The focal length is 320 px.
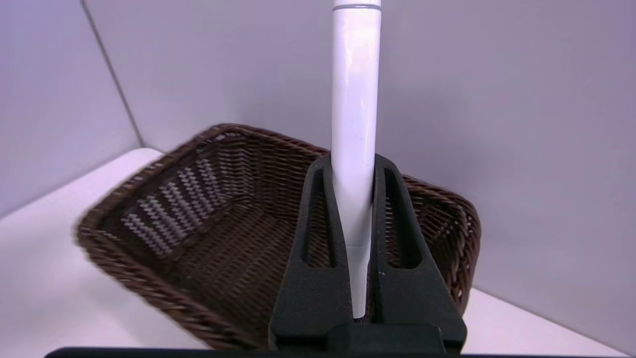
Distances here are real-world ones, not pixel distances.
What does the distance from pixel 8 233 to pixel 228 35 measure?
0.36 m

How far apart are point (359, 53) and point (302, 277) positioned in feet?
0.21

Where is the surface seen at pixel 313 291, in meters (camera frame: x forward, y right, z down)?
(0.071, -0.002, 0.024)

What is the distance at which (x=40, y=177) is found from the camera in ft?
1.42

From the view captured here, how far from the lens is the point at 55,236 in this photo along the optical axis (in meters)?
0.38

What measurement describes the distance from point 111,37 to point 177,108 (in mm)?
125

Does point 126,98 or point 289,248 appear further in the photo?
point 126,98

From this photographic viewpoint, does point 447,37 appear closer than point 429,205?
Yes

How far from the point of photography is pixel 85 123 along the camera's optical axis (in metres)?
0.46

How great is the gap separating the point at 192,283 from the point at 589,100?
0.34m

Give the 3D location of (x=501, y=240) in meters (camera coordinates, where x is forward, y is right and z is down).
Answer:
(0.275, 0.155, 0.051)

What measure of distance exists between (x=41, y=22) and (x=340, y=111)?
18.60 inches

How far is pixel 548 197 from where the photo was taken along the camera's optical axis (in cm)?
23.4

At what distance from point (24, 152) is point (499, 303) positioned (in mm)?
582

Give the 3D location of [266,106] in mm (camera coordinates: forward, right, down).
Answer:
(338, -56, -79)

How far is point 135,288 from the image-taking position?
0.22 m

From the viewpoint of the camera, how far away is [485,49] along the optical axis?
204 millimetres

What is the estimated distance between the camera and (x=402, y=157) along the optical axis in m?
0.28

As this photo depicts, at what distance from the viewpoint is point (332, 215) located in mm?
93

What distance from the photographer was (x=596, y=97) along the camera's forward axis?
0.614ft

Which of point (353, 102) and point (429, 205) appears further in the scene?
point (429, 205)

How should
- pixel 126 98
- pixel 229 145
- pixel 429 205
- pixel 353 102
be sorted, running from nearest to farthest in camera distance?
pixel 353 102 → pixel 429 205 → pixel 229 145 → pixel 126 98

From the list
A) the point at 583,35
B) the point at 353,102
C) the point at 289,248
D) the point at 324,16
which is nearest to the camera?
the point at 353,102
